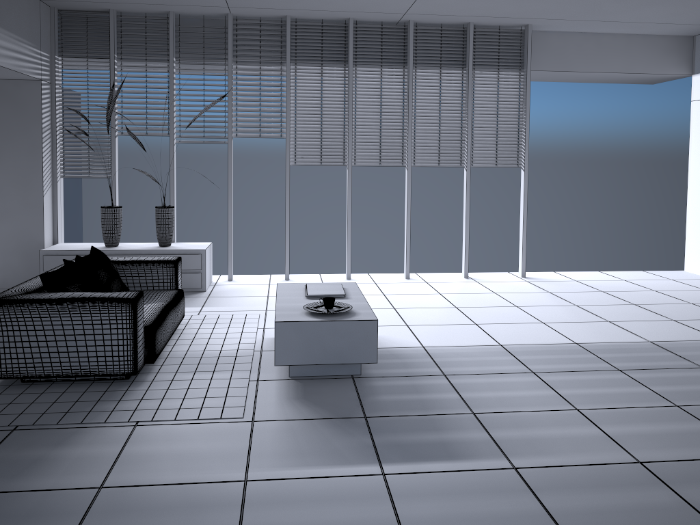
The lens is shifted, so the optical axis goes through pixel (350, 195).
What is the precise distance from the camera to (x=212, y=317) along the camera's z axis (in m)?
5.32

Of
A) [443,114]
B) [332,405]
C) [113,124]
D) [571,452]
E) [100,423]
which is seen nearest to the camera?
[571,452]

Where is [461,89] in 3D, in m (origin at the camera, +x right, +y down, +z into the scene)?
(1.35, -1.28, 7.28)

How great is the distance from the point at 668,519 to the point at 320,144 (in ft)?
17.6

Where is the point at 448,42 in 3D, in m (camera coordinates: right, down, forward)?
(1.18, -1.84, 7.23)

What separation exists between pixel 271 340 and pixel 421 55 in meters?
4.03

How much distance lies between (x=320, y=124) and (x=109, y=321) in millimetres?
3984

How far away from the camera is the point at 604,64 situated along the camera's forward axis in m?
7.67

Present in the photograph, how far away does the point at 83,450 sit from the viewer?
286 cm

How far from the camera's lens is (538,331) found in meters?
4.97

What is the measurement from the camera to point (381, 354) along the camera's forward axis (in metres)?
4.35

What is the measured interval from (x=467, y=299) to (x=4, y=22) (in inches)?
202

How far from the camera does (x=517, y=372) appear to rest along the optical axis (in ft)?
13.1

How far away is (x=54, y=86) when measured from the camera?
21.8 ft

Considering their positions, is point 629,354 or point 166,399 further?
point 629,354

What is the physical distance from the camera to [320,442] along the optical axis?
9.74ft

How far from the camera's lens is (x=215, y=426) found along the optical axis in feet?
10.3

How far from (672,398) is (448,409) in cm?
138

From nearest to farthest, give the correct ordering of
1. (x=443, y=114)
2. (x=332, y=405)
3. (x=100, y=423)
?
(x=100, y=423), (x=332, y=405), (x=443, y=114)

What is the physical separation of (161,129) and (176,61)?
2.82ft

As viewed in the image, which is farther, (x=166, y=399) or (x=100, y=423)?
(x=166, y=399)

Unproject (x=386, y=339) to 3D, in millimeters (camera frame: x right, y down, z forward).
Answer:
(286, 1127, 4718)

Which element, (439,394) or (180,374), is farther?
(180,374)
